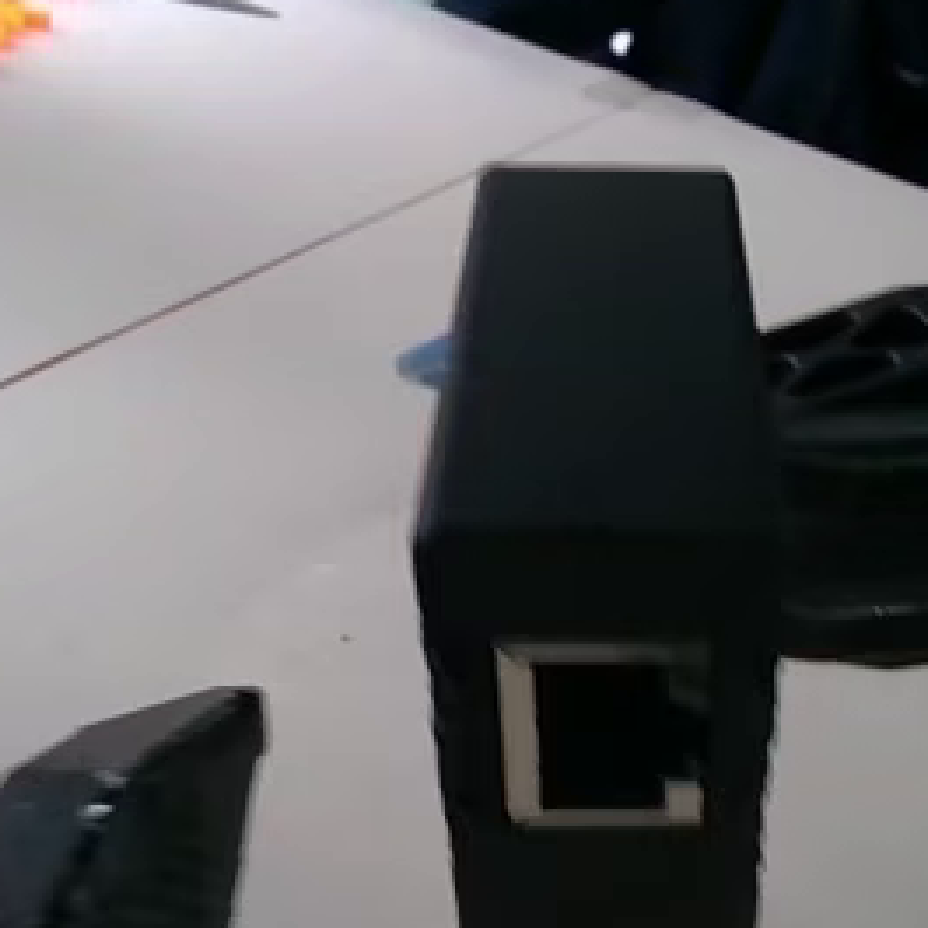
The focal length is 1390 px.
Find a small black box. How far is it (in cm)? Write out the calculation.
Position in the image: (600, 523)
Endpoints: (428, 649), (775, 649)
Size in the image = 775 - 428 = 347 px
Actual size: about 2.2 cm
Distance = focal length * actual size / size in the image = 1390 * 2.2 / 347 = 8.8 cm
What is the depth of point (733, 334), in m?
0.10
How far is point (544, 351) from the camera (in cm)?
9.9
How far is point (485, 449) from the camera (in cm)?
8.9
